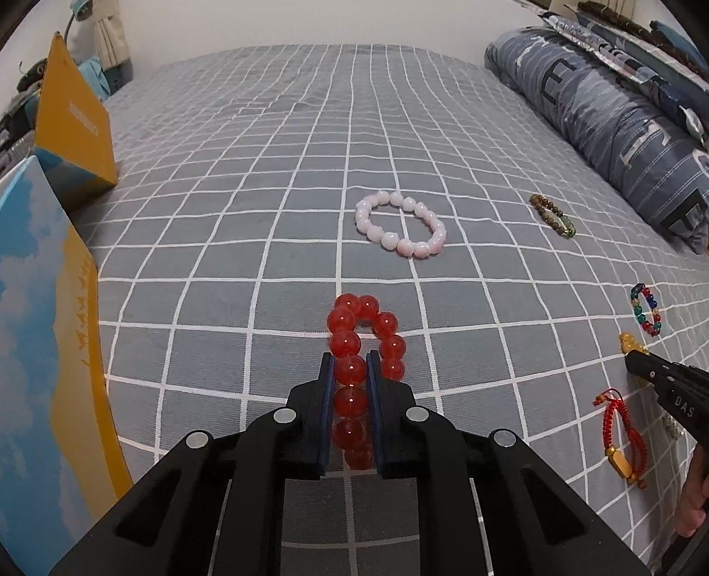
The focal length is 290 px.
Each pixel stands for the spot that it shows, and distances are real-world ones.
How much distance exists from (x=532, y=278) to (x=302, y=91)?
0.553 m

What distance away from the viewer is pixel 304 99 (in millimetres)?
441

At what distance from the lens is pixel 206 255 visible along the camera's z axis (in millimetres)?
182

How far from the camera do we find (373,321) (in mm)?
151

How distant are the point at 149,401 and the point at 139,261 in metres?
0.114

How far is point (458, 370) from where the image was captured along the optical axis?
144 mm

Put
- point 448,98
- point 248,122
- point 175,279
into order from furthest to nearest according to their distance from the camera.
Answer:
point 448,98, point 248,122, point 175,279

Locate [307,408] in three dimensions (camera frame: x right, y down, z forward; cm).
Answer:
(-1.4, 3.7, 8.0)

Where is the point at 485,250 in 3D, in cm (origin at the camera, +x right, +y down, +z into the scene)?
(10.3, -3.0, 20.5)

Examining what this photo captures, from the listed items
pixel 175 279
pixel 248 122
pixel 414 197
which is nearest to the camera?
pixel 175 279

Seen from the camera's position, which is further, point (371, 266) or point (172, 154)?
point (172, 154)

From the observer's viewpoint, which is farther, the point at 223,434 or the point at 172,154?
the point at 172,154

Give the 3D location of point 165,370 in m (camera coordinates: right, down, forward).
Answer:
(-0.106, 0.045, 0.128)

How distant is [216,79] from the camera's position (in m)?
0.556

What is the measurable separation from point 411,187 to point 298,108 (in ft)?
0.977

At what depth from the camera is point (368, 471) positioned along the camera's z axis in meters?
0.111

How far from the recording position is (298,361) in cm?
14.1

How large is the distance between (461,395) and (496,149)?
15.87 inches

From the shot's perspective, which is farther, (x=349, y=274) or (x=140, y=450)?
(x=349, y=274)

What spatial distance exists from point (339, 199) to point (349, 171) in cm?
5.5

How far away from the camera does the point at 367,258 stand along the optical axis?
18.9 cm

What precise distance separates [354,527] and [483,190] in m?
0.309

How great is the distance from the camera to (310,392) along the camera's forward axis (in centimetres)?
8.8
